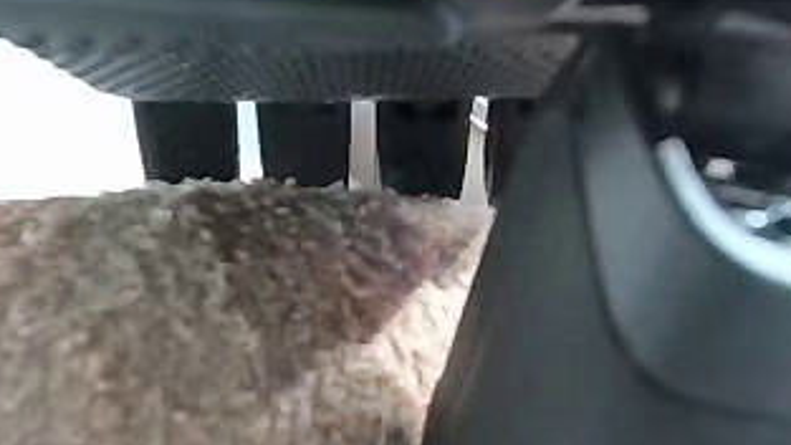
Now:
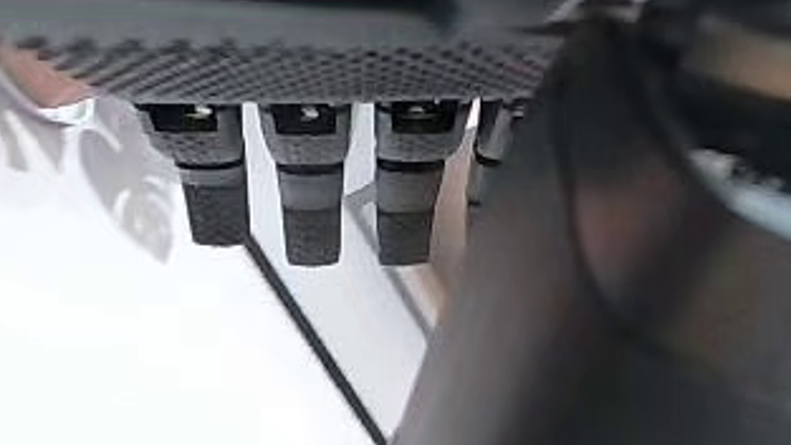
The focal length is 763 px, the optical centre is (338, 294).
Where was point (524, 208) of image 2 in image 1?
on the gripper
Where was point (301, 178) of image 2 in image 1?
on the gripper
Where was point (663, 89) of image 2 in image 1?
on the gripper
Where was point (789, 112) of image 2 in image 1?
on the gripper
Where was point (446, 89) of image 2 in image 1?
on the gripper
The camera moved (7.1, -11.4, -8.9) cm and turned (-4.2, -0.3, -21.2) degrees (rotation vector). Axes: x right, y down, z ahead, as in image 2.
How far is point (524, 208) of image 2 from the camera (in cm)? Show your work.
Same point in image 1: it moves with the camera, so can't triangulate
Depth ≈ 6.2 cm
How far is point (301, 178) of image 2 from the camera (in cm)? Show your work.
Same point in image 1: it moves with the camera, so can't triangulate
Depth ≈ 15.2 cm
